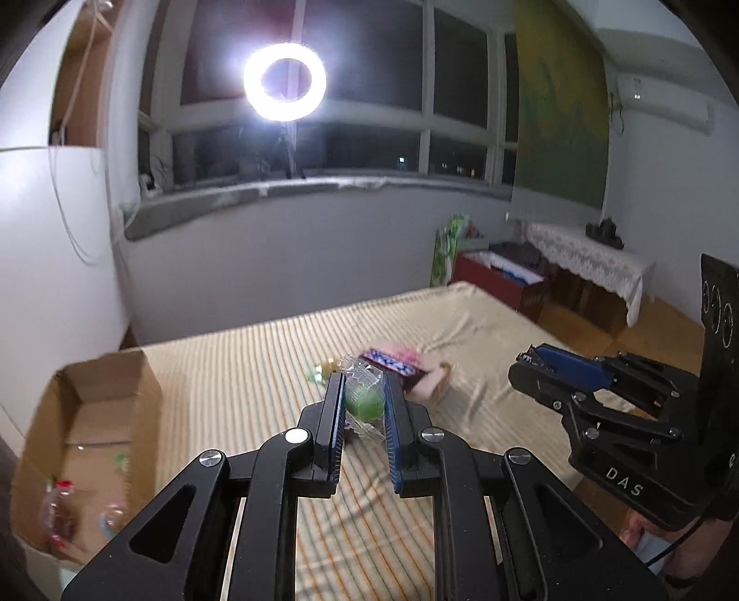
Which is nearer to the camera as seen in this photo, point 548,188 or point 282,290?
point 282,290

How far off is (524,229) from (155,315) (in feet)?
4.973

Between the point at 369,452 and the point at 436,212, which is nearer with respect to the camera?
the point at 369,452

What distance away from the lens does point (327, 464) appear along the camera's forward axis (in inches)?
2.74

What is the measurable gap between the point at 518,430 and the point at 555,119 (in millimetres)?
1530

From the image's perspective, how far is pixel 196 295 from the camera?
727mm

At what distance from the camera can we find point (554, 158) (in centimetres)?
106.9

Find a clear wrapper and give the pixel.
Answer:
(366, 398)

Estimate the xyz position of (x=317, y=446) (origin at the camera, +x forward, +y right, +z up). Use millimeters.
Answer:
(76, -14, -41)

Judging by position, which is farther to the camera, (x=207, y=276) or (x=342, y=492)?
(x=207, y=276)

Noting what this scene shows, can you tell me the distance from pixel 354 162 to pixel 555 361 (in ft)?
5.266

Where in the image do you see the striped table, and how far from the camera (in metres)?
(240, 370), 0.330 metres

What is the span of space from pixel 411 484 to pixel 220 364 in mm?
337

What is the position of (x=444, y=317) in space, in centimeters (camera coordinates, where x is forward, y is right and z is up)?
(45.6, 13.1, -1.6)

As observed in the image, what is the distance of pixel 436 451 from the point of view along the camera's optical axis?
0.070 metres

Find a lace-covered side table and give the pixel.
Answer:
(586, 258)

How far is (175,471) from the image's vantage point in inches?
7.45

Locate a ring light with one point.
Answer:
[285, 82]

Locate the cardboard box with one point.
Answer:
(84, 443)

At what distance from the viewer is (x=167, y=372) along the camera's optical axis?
0.307 meters

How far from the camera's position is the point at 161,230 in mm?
603

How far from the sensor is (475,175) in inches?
74.28
